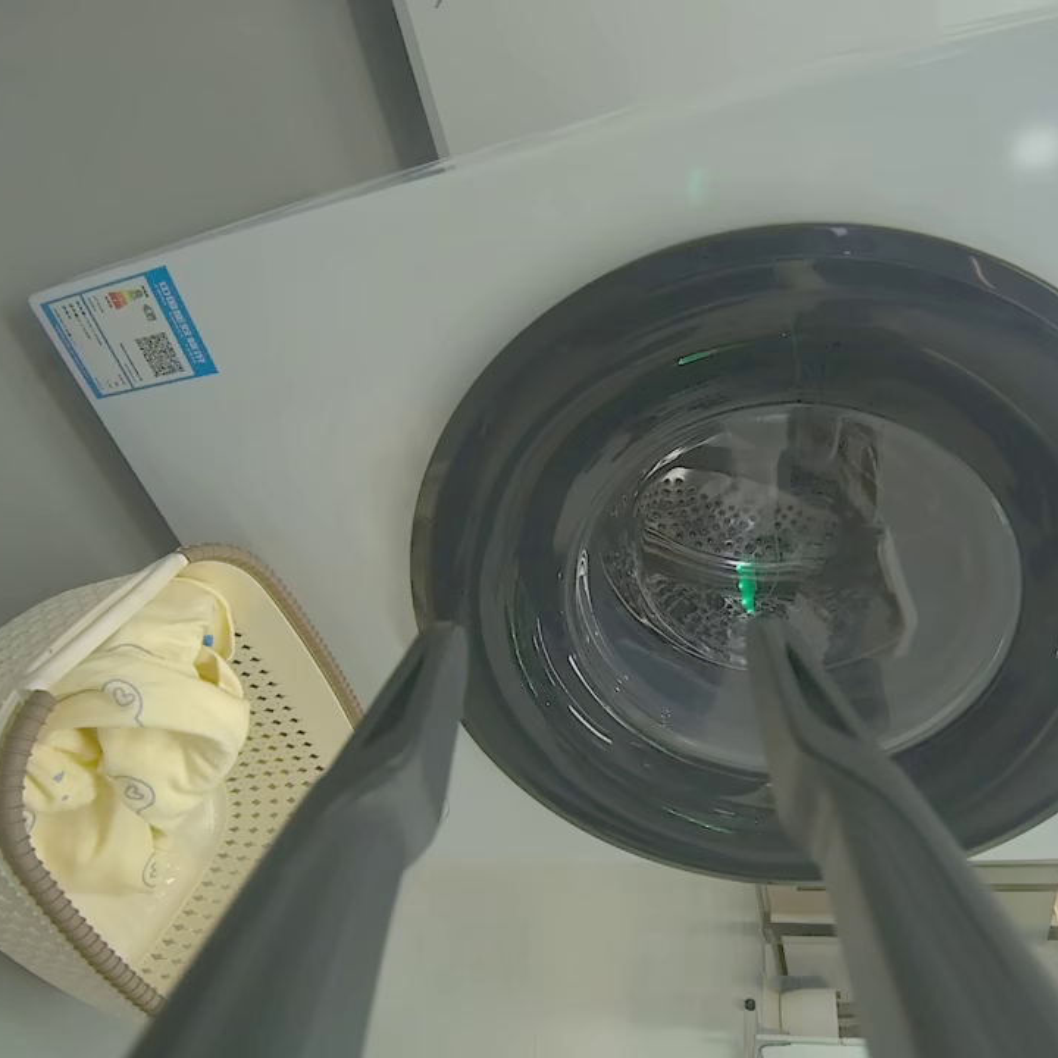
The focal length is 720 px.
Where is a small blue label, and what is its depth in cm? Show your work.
Pixel: (124, 325)
Edges: (111, 281), (145, 388)
Size in pixels = √((145 - 111)² + (388 - 281)²) = 112 px
Real size ≈ 6.3 cm
Depth = focal length × real size / size in pixels = 720 × 6.3 / 112 = 40.5 cm
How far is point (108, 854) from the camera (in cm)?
37.9
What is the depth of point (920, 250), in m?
0.347
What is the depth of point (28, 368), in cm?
49.4
